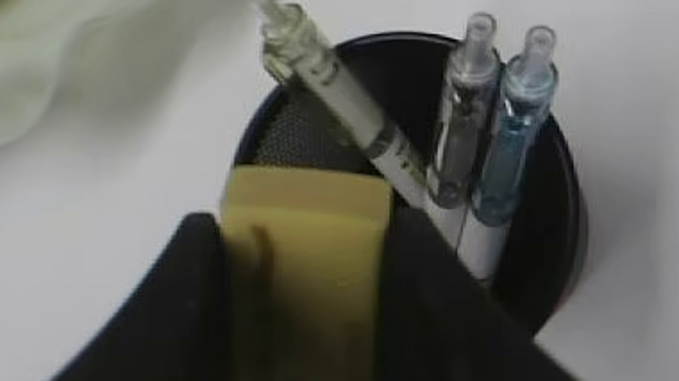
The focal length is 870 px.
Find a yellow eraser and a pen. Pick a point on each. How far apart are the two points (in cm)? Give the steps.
Yellow eraser: at (302, 231), depth ~ 10.4 cm
Pen: at (295, 49), depth ~ 20.2 cm
Difference in the image plane ~ 2.7 cm
Depth difference = 20.2 - 10.4 = 9.8 cm
Distance = sqrt(difference in the image plane**2 + depth difference**2) = sqrt(2.7**2 + 9.8**2) = 10.2 cm
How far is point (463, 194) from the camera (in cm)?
21.9
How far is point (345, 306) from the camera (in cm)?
10.7
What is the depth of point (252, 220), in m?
0.105
